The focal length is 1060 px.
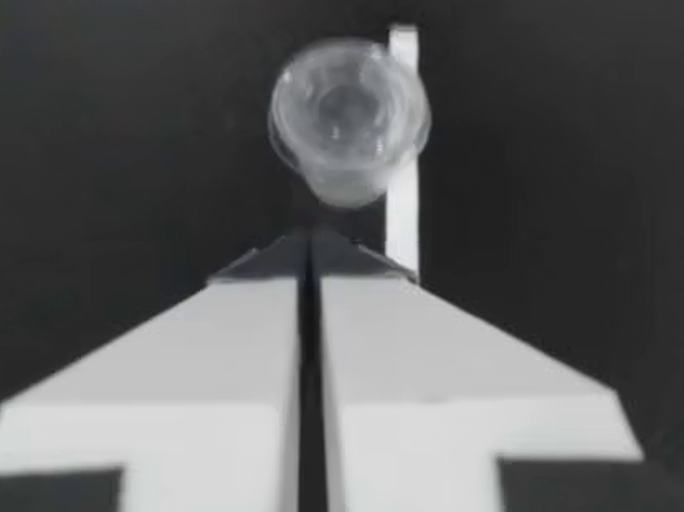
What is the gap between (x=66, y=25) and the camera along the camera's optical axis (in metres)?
0.347

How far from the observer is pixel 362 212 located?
0.311 metres

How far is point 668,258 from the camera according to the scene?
303 millimetres

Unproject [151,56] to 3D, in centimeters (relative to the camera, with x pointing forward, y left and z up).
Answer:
(34.0, 6.2, 6.5)

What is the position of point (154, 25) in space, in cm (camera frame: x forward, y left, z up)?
(34.6, 6.2, 7.7)

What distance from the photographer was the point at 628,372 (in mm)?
287

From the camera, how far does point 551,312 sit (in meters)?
0.295

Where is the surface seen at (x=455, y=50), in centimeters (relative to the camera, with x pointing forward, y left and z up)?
(34.0, -3.7, 6.7)

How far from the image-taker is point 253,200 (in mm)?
313

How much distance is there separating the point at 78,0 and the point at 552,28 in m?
0.159

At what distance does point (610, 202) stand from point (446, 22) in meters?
0.083

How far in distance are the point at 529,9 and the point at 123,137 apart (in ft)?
0.458

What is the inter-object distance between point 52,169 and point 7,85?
3.8 centimetres

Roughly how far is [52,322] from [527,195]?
0.142 metres

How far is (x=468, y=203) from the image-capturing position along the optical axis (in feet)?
1.023

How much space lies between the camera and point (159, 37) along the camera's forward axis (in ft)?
1.129

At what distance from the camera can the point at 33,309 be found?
0.297 m

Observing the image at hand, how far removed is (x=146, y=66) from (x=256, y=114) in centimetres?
4.1
